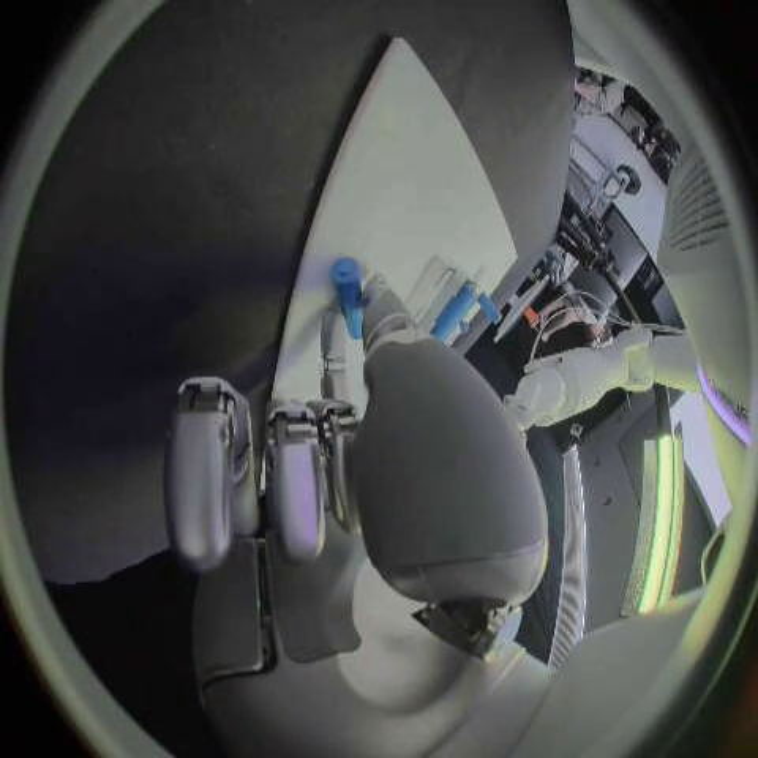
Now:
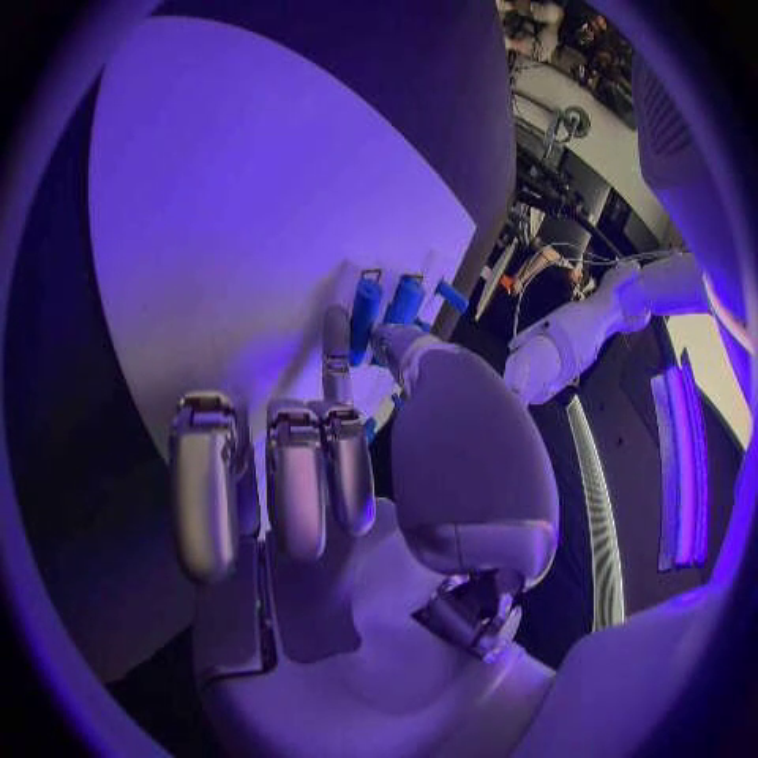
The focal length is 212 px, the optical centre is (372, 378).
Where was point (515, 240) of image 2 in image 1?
[546, 277]
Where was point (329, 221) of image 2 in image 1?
[439, 224]
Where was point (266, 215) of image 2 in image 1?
[415, 206]
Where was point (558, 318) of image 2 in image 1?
[571, 357]
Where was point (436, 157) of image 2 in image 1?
[505, 199]
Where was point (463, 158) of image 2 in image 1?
[522, 203]
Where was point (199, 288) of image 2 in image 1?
[369, 230]
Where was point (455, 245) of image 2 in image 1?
[499, 266]
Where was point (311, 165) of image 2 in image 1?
[445, 187]
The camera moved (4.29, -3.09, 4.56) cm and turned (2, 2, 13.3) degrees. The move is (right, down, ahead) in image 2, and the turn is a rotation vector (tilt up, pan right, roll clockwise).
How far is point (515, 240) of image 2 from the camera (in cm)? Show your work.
In image 1: (546, 277)
Lens distortion: too large to triangulate
Depth ≈ 116.2 cm
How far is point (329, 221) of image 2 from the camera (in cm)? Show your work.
In image 1: (439, 224)
Lens distortion: too large to triangulate
Depth ≈ 9.0 cm
